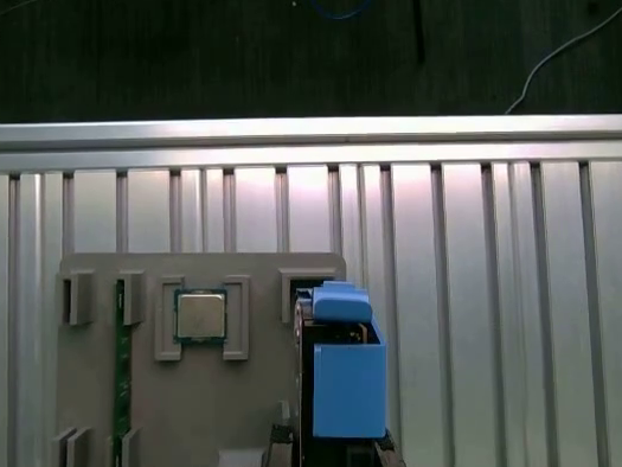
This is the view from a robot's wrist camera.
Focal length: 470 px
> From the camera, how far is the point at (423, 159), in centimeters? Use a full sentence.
In this image, the depth of the point at (423, 159) is roughly 36.1 centimetres.
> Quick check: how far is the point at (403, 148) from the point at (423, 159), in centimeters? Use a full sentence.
From the point at (403, 148) to the point at (423, 159) it is 1.8 centimetres.
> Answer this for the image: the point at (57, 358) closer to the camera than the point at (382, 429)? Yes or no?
no
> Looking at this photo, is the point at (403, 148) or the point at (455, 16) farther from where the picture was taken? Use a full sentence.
Of the point at (403, 148) and the point at (455, 16), the one farther from the camera is the point at (455, 16).
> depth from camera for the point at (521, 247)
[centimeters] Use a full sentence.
The distance between the lens and the point at (521, 247) is 36.0 centimetres.
